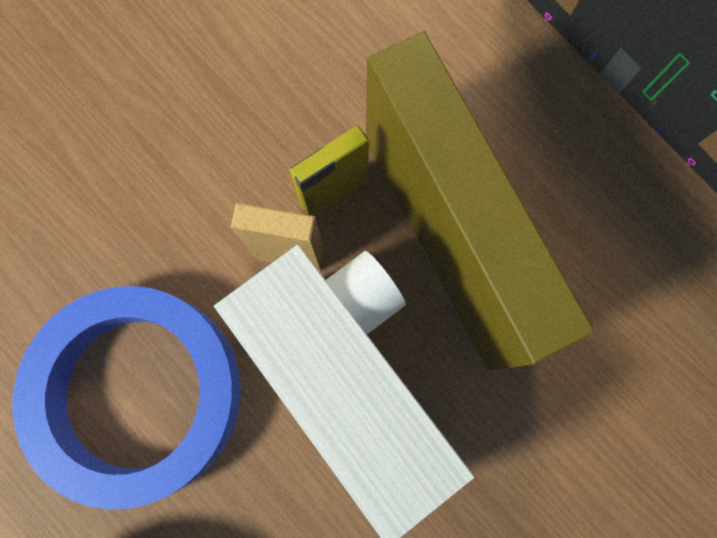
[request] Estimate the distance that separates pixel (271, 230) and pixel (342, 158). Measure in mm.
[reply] 50 millimeters
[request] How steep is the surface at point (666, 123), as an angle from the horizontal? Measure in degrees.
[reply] 90°
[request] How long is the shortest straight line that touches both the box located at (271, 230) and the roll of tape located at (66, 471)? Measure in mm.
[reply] 40 millimeters
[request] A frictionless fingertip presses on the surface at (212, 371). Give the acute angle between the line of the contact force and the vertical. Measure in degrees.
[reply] 0°
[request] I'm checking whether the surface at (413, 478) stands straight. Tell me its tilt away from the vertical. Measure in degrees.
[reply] 90°
